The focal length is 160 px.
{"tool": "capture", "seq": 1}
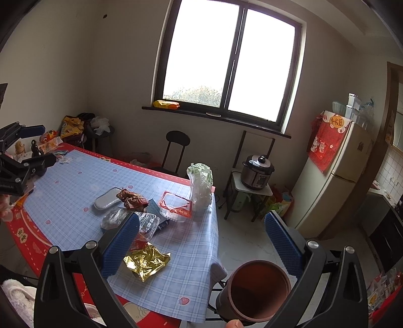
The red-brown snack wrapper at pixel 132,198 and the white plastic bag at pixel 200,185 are 252 mm apart.
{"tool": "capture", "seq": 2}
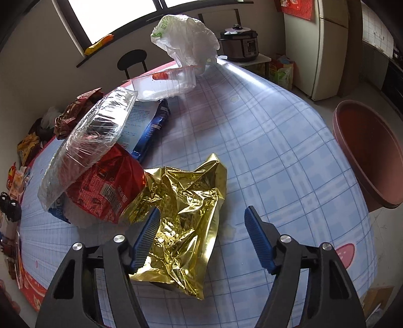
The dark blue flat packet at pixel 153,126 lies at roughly 226 mm from the camera.
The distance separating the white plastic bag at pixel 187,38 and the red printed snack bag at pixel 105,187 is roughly 294 mm.
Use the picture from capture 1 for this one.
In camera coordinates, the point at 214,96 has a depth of 1477 mm.
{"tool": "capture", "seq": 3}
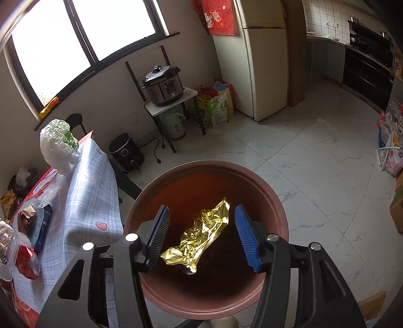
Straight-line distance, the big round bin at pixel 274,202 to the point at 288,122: 1362 mm.
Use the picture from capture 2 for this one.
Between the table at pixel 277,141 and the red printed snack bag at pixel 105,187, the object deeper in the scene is the table.
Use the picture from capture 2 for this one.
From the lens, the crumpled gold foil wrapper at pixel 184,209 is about 141 mm away.
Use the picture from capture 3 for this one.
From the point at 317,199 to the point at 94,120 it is 1870 mm.
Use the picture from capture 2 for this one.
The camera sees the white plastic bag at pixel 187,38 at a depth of 224 mm.
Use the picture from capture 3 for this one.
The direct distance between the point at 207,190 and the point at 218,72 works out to 1560 mm.
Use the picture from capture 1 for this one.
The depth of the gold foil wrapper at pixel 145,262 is 392 mm.
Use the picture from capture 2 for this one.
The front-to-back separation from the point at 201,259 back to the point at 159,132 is 135 mm.
